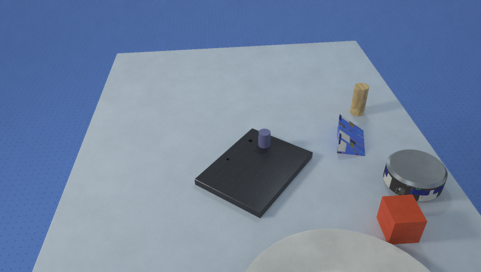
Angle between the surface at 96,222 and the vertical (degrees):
90
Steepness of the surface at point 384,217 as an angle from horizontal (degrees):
90
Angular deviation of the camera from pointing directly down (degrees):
52
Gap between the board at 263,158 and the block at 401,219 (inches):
5
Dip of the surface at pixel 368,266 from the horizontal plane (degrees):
18
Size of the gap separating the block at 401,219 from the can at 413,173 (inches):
1
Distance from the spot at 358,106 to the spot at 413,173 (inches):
8
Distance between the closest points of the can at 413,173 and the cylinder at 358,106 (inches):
6
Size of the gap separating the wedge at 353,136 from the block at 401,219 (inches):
5
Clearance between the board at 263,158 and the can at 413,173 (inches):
4
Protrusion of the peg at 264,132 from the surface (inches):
1
